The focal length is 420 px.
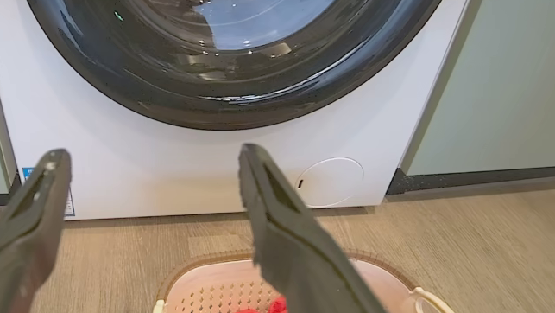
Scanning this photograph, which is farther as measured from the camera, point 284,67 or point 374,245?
point 374,245

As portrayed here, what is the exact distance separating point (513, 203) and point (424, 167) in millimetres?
251

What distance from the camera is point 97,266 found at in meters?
0.642

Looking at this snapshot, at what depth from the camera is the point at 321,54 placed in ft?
1.790

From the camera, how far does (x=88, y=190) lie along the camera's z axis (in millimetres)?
628

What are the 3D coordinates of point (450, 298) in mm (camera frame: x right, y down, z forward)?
(252, 210, 743)

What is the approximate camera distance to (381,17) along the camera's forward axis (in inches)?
21.01

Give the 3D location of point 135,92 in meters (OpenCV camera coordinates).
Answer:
(-0.173, -0.078, 0.502)

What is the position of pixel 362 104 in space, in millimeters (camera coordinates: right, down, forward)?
(119, -77, 656)

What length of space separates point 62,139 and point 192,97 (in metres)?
0.202

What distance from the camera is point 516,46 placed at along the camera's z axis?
0.691m

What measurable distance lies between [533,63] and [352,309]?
76.7 cm

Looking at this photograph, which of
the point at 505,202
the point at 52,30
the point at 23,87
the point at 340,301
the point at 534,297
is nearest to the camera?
the point at 340,301

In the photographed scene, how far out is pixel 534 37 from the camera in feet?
2.269

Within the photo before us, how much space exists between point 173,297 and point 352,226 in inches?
15.85

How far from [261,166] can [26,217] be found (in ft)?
0.168

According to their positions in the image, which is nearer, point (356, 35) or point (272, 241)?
point (272, 241)

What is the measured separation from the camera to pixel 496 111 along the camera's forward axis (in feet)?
2.526

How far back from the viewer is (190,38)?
0.512 m

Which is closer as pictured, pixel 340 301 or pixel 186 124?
pixel 340 301

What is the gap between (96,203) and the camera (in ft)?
2.133

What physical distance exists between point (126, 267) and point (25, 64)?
0.354m

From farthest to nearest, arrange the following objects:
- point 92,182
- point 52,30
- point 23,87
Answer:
point 92,182
point 23,87
point 52,30
